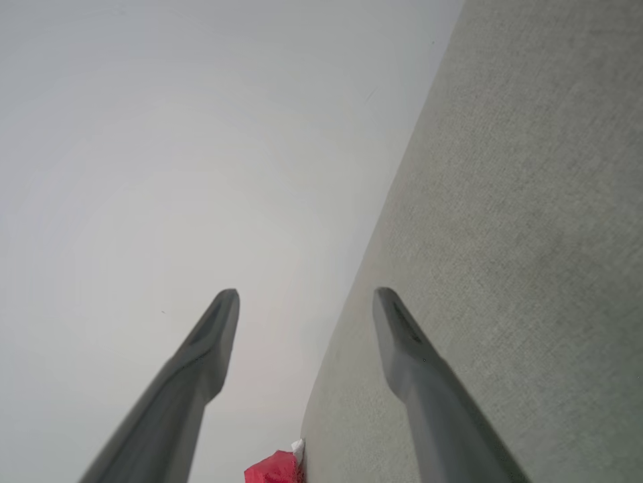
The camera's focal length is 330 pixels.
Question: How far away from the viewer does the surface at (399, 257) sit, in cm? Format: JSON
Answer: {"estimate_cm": 33.3}

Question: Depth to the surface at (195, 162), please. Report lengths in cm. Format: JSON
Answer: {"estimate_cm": 53.6}

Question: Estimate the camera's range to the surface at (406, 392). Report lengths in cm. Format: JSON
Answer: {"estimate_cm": 8.4}

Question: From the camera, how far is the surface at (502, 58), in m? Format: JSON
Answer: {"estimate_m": 0.218}

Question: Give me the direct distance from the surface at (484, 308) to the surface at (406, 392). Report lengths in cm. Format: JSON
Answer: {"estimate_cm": 14.5}

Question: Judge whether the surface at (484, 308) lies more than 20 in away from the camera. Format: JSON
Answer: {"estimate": false}

